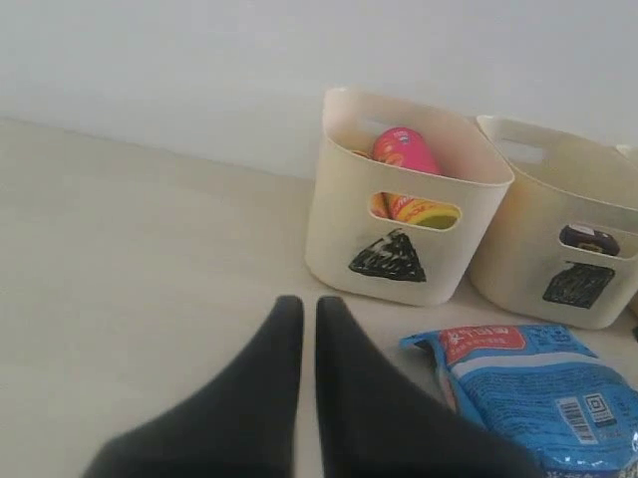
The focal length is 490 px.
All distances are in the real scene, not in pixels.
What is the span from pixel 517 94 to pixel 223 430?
2.118 ft

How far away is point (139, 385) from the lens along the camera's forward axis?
33.8 cm

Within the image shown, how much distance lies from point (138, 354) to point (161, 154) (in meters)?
0.37

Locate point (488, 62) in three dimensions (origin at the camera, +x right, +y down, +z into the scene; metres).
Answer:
(0.209, -0.188, 0.602)

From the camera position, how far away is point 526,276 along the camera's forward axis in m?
0.48

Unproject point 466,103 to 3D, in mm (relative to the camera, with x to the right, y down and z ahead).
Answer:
(190, -145, 630)

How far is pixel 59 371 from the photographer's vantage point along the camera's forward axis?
1.103 feet

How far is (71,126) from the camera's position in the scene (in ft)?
2.18

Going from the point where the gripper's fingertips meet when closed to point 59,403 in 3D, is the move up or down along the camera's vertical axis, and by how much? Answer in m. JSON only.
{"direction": "down", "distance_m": 0.087}

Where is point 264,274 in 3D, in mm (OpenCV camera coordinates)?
(-51, 56, 477)

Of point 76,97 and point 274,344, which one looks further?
point 76,97

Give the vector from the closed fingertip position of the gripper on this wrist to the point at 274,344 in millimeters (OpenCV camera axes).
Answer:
(-9, -9, -30)

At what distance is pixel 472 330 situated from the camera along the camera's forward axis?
0.39 m

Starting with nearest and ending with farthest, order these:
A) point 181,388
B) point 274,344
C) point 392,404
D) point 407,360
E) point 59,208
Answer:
point 392,404
point 274,344
point 181,388
point 407,360
point 59,208

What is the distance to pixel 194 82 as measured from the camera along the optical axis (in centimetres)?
62.6

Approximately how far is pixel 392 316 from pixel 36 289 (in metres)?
0.30

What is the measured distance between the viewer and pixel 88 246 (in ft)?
1.52

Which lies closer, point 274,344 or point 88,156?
point 274,344

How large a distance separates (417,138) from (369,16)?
0.15 m

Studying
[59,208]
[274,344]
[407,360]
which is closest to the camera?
[274,344]

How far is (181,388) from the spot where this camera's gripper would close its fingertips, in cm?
25.8

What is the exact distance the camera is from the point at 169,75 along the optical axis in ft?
2.04

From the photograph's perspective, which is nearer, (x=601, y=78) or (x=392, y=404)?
(x=392, y=404)

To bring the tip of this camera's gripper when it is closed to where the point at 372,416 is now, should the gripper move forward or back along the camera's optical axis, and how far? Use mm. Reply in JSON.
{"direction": "back", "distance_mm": 57}

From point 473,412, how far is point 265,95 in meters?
0.45

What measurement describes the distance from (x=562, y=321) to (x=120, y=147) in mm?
573

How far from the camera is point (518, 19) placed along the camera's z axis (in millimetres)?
575
